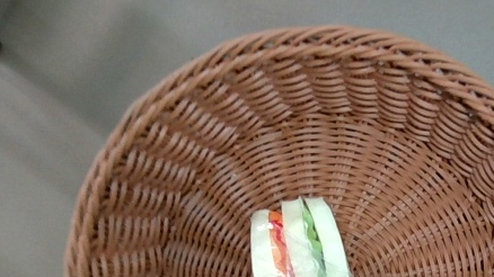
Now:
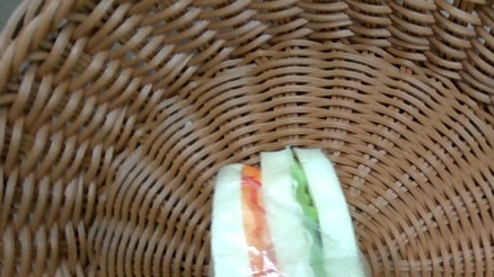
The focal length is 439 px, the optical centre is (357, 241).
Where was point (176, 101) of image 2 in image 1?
[225, 158]
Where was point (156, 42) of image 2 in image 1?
[213, 122]
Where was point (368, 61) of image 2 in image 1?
[362, 129]
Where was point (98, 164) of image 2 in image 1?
[170, 205]
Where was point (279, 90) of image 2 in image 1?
[298, 152]
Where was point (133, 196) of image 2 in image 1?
[196, 227]
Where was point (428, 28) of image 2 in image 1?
[404, 109]
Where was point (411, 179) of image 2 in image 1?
[393, 216]
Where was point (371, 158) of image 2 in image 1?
[364, 201]
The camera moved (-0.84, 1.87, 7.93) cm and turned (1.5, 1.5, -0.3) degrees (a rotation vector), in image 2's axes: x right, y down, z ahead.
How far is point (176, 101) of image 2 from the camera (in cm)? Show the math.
Match in image 1: (225, 158)
Lens distortion: small
Corrected for the turn = (225, 158) rotated by (-1.5, -1.5, 0.3) degrees = (213, 168)
Disparity in y = 168 - 101 = 67 px
Pixels from centre = 168 - 241 = -73 px
Depth = (focal length * move down - pixels from centre * move ahead) / disparity = (439 * 1.87 - (-73) * 7.93) / 67 = (820.93 - (-578.89)) / 67 = 1399.82 / 67 = 20.9 cm
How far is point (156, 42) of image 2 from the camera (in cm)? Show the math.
Match in image 1: (213, 122)
Lens distortion: small
Corrected for the turn = (213, 122) rotated by (-1.5, -1.5, 0.3) degrees = (202, 132)
Disparity in y = 132 - 42 = 90 px
Pixels from centre = 132 - 241 = -109 px
Depth = (focal length * move down - pixels from centre * move ahead) / disparity = (439 * 1.87 - (-109) * 7.93) / 90 = (820.93 - (-864.37)) / 90 = 1685.3 / 90 = 18.7 cm
